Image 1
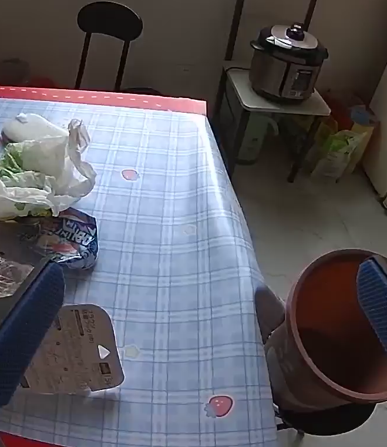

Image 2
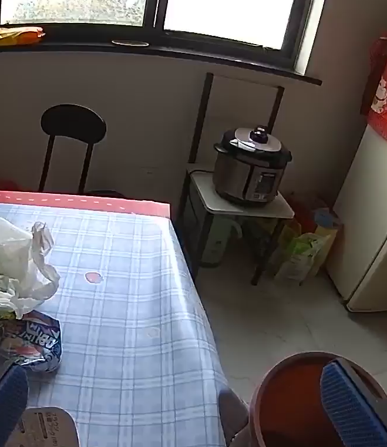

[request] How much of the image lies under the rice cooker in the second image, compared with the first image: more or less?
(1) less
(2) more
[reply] 1
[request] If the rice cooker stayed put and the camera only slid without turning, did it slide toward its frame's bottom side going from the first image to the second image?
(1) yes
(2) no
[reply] 2
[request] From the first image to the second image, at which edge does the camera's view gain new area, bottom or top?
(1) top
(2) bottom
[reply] 1
